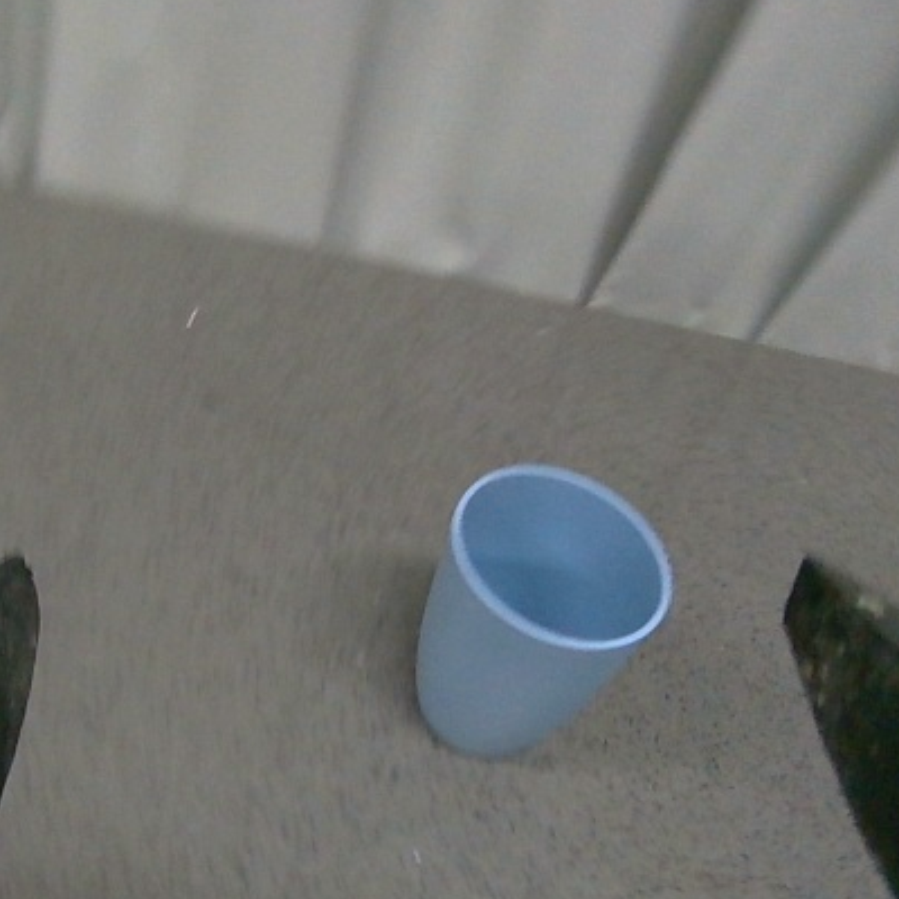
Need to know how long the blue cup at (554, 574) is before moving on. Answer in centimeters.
Somewhere around 11.5 centimeters.

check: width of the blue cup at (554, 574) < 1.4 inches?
No.

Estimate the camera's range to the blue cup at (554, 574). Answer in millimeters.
Close to 363 millimeters.

